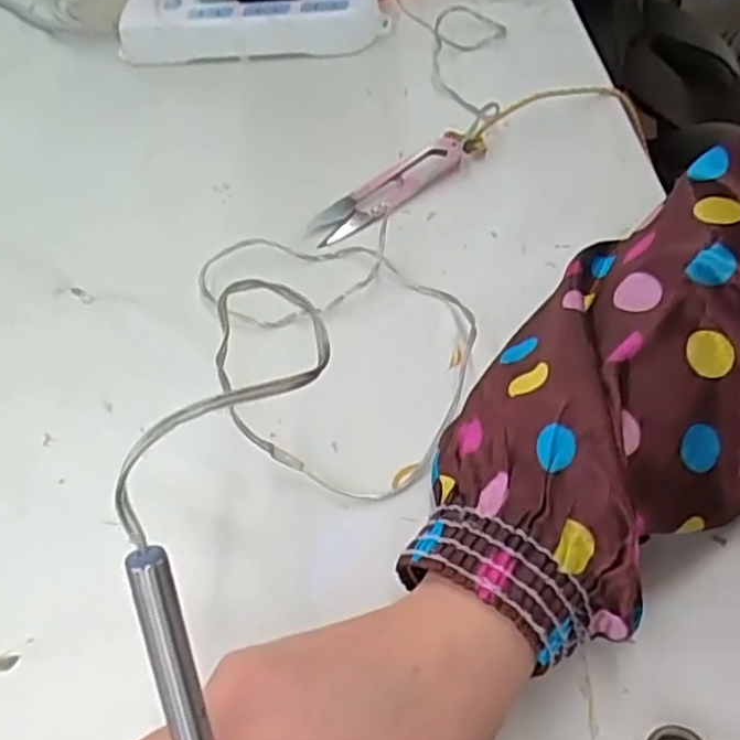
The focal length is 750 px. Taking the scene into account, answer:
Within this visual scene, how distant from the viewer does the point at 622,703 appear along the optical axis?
240 millimetres

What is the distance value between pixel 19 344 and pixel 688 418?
1.022 feet

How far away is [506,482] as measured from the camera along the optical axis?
23.7cm

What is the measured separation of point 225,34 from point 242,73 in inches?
1.09

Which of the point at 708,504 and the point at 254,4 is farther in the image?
the point at 254,4

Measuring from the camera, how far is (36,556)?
30.1 centimetres

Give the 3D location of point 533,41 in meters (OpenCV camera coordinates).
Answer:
(0.118, -0.237, 0.535)

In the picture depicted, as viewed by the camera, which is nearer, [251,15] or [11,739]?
[11,739]

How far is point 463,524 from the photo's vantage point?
0.234 m

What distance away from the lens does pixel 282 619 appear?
0.909 feet

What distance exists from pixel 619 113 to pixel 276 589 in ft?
1.131

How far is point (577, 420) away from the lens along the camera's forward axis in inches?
9.16

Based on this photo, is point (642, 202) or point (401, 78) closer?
point (642, 202)

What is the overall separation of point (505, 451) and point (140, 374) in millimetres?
195

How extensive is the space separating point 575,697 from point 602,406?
0.321 feet

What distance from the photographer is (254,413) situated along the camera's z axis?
1.090 feet

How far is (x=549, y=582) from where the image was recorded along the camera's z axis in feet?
0.716

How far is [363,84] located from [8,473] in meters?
0.337

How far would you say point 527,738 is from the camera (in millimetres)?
237

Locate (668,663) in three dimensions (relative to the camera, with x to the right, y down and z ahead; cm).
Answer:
(9.9, 9.8, 24.4)

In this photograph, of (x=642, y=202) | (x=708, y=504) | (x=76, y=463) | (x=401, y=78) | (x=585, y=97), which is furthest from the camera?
(x=401, y=78)

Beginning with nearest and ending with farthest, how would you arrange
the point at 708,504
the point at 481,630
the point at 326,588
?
1. the point at 481,630
2. the point at 708,504
3. the point at 326,588

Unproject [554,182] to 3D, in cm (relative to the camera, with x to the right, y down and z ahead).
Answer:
(10.1, -10.3, 40.6)
